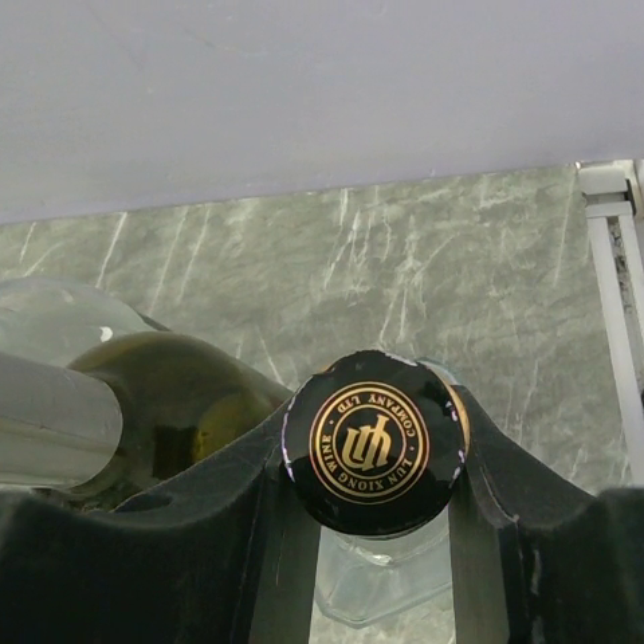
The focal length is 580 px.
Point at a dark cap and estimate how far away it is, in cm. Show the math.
Position in the image: (373, 430)
Opposite edges: (347, 533), (398, 357)
Apparent size = sqrt((398 - 347)^2 + (533 - 357)^2) = 183 px
True size ≈ 3.1 cm
Depth = focal length * true size / apparent size = 580 * 3.1 / 183 = 9.8 cm
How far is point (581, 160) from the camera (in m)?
0.412
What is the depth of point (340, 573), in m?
0.343
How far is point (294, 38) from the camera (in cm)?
28.4
